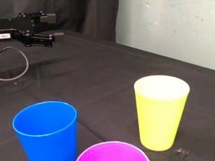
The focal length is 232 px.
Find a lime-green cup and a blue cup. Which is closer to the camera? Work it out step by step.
Lime-green cup: pixel (160, 112), depth ≈ 25.7 cm
Blue cup: pixel (47, 140), depth ≈ 20.7 cm
Depths: 20.7 < 25.7
Answer: blue cup
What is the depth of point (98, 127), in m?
0.350
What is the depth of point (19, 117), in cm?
23.9
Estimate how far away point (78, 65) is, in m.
0.577
